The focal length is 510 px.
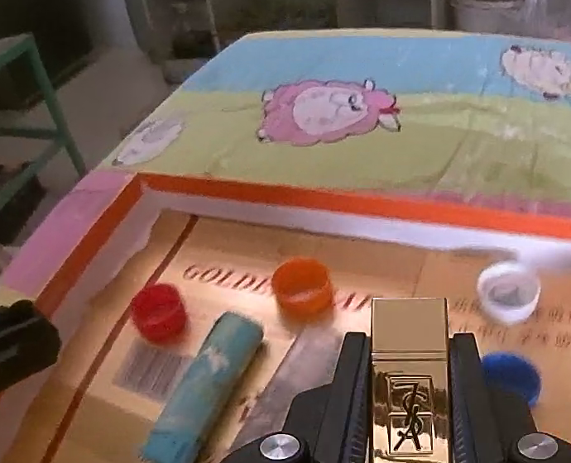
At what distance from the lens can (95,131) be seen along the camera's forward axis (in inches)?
76.18

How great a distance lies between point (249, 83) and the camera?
0.472 meters

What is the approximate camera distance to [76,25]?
2.526m

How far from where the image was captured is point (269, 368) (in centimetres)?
23.2

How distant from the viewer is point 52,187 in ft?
5.429

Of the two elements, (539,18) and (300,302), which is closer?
(300,302)

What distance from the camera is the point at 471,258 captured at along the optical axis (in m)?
0.252

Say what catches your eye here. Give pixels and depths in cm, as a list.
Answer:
- gold rectangular case (409, 418): 10.0 cm

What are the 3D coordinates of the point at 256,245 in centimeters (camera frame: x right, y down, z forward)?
(-1.7, 0.8, 29.7)

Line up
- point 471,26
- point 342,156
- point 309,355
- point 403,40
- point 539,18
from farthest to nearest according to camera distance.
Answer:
point 471,26, point 539,18, point 403,40, point 342,156, point 309,355

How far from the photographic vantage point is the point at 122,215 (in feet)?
1.032

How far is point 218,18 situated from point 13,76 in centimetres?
119.7

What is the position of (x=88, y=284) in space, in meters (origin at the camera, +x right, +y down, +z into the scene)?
(-0.120, 0.031, 0.291)

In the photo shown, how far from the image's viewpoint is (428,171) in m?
0.319

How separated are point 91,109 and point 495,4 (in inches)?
66.00

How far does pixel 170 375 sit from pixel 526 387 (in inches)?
6.42

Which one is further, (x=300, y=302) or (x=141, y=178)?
(x=141, y=178)

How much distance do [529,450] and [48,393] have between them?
0.252 m
